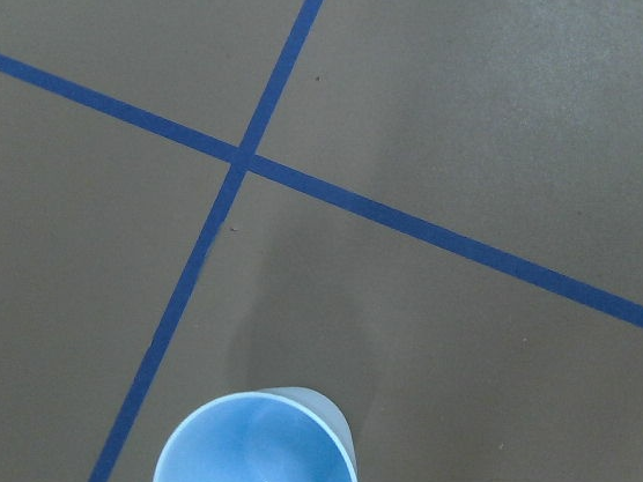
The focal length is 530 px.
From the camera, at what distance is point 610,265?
261 millimetres

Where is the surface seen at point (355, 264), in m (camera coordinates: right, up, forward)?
(0.018, -0.012, 0.280)

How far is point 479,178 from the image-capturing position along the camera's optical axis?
27.5cm

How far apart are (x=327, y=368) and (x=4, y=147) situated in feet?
0.757

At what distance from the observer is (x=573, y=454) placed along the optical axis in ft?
0.834

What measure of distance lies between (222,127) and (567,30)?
0.190 m

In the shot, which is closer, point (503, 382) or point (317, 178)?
point (503, 382)

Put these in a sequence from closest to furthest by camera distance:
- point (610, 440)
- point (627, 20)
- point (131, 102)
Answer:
point (610, 440) → point (627, 20) → point (131, 102)

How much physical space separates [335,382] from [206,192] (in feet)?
0.408

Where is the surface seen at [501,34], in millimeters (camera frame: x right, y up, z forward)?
(95, 109, 282)

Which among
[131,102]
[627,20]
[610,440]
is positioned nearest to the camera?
[610,440]

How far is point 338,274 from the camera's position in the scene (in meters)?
0.281

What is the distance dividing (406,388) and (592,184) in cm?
13.9

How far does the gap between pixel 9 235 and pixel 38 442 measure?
11.8 cm

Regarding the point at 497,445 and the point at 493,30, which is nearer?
the point at 497,445

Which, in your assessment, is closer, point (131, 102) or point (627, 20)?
point (627, 20)

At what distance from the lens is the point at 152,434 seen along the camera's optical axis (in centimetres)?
28.5

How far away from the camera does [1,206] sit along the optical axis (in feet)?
1.029

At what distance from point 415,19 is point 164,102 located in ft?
0.483

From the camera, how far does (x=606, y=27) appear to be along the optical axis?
0.274 m

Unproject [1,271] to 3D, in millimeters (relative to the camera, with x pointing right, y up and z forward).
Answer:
(-185, -17, 309)

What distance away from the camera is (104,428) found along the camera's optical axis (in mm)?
290

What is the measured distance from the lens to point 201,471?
0.742ft
